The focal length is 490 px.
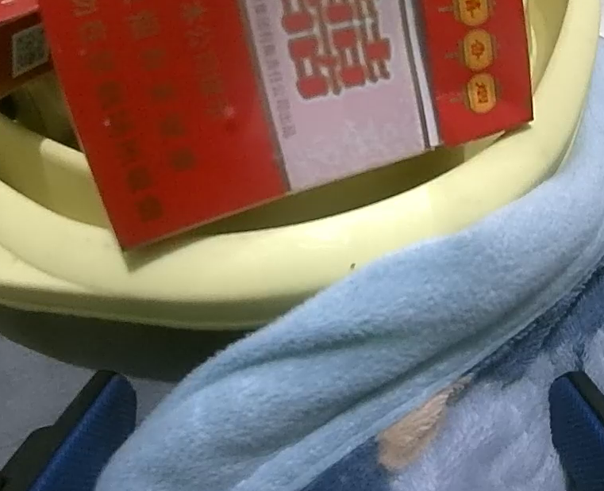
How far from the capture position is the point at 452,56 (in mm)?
88

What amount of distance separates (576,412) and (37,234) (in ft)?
0.36

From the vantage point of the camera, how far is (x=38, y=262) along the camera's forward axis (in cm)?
8.5

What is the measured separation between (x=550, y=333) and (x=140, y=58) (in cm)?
10.0

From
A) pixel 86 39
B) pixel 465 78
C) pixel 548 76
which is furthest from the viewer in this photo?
pixel 548 76

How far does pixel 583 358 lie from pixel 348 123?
0.07m

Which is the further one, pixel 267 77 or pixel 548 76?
pixel 548 76

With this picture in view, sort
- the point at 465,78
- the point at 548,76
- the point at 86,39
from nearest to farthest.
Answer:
the point at 86,39 → the point at 465,78 → the point at 548,76

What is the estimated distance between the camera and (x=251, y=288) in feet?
0.27

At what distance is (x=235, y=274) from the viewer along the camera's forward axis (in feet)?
0.27

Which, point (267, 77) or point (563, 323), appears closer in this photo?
point (267, 77)

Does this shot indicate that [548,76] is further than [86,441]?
Yes

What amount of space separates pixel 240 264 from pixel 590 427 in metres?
0.07

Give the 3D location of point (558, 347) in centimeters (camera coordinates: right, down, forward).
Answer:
(5.7, 2.3, 9.8)

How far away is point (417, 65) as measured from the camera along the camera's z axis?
8.6cm

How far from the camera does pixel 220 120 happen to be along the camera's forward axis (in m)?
0.08

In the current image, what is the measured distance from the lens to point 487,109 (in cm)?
9.4

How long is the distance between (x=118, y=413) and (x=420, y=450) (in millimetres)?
62

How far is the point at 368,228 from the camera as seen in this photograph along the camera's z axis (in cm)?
8.4

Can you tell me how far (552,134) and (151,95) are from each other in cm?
9.0

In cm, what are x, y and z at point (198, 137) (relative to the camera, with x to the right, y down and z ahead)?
(-1.8, -1.8, 7.9)

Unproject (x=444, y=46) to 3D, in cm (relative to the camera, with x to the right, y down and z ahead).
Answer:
(2.7, -3.9, 8.6)

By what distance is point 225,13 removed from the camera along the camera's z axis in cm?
7.3
